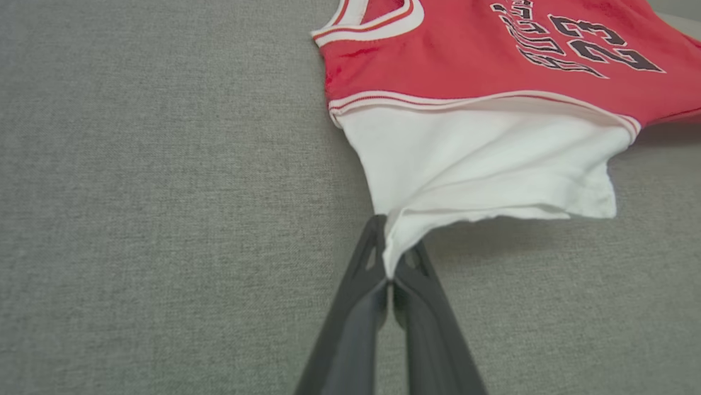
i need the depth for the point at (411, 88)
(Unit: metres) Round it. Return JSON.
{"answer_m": 0.21}

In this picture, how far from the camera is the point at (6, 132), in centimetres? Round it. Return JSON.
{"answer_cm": 17}

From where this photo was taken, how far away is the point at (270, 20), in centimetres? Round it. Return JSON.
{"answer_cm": 25}

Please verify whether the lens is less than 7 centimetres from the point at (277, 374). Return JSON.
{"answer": false}

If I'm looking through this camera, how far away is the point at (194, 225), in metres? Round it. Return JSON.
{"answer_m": 0.16}

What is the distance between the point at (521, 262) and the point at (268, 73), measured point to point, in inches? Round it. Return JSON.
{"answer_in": 7}

